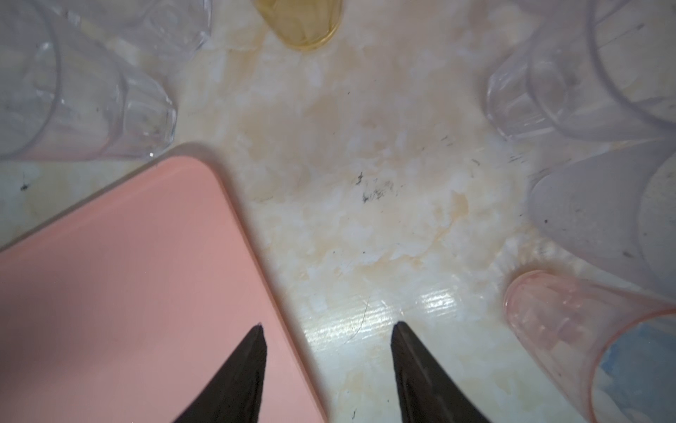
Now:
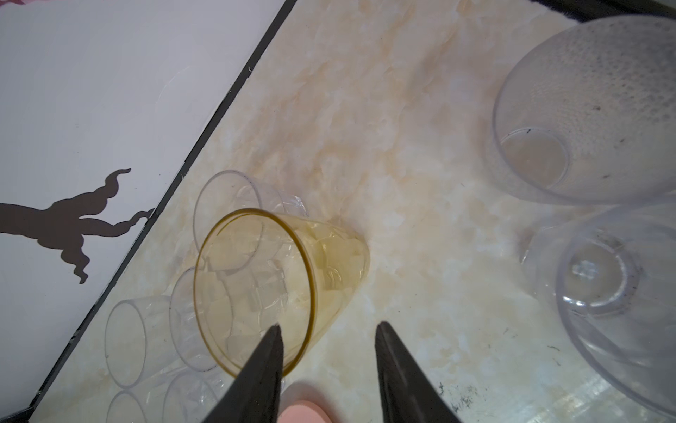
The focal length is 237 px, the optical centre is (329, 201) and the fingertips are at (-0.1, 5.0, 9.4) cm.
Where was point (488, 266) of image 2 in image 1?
[460, 73]
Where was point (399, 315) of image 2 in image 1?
[347, 97]
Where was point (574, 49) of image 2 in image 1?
out of view
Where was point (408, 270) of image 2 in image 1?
[378, 51]
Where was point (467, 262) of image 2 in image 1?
[442, 62]
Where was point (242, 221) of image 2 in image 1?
out of view
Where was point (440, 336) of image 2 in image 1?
[381, 129]
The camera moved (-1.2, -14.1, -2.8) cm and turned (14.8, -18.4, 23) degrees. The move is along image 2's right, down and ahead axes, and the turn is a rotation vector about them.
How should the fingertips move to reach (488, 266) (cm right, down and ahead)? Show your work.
In image 1: (460, 73)
Lens distortion: small
With the camera's turn undone = (460, 73) rotated by (-14.8, 18.4, -23) degrees = (493, 68)
Disparity in y = 68 - 266 = -198 px
Pixels from centre = 68 - 201 = -133 px
Depth = (focal length * move down - pixels from centre * move ahead) / disparity = (237 * (-14.1) - (-133) * (-2.8)) / (-198) = (-3341.7 - 372.4) / (-198) = -3714.1 / (-198) = 18.8 cm
Right of the camera: about 12.7 cm
Down from the camera: about 4.8 cm
From the fingertips = (right, down, depth) - fingertips = (12.7, 4.8, 18.8) - (-0.1, 5.0, 9.4) = (12.8, -0.2, 9.4) cm
Between the fingers? no
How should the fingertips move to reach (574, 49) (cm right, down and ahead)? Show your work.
In image 1: out of view, so can't triangulate
Estimated depth: about 11.3 cm
Right of the camera: about 11.8 cm
Down from the camera: about -6.8 cm
From the fingertips = (right, down, depth) - fingertips = (11.8, -6.8, 11.3) - (-0.1, 5.0, 9.4) = (11.9, -11.8, 1.9) cm
Between the fingers? no
